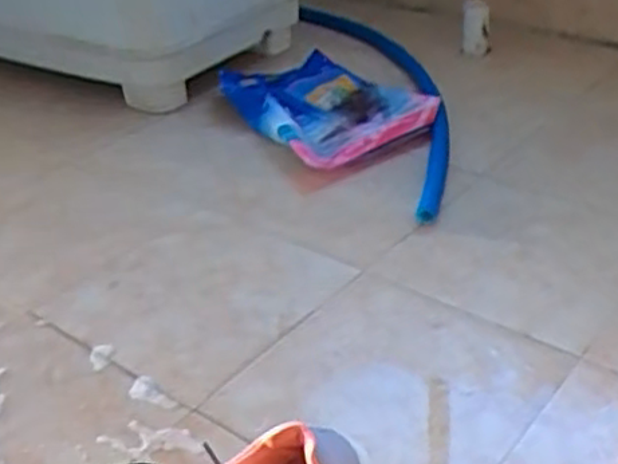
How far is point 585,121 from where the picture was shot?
4.639ft

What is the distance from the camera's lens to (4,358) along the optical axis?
999mm

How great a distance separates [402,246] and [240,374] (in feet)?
1.050

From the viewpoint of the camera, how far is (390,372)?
922mm

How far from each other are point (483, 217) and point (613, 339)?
28.8 cm

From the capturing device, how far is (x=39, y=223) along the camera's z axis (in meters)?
1.243

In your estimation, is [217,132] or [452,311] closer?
[452,311]

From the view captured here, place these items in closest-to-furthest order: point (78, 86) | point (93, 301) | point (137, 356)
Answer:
point (137, 356)
point (93, 301)
point (78, 86)

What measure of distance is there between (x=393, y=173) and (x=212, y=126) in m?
0.383

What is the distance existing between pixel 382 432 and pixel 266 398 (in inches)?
5.33

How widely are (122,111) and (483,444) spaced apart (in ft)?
3.328

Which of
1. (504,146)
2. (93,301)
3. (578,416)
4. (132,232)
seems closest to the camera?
(578,416)

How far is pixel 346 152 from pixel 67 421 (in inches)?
23.79

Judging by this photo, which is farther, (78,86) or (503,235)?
(78,86)

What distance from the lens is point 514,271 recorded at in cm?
103.7

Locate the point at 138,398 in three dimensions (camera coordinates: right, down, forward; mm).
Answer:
(-187, 184, 913)

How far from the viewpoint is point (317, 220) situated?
3.921 feet

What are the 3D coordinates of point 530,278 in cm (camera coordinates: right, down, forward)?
(28.2, 5.9, 103.0)

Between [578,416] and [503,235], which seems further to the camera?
[503,235]

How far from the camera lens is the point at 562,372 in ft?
2.935

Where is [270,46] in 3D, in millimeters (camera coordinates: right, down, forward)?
(-85, -406, 1792)

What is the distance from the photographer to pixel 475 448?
2.661ft

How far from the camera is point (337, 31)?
1.611 m
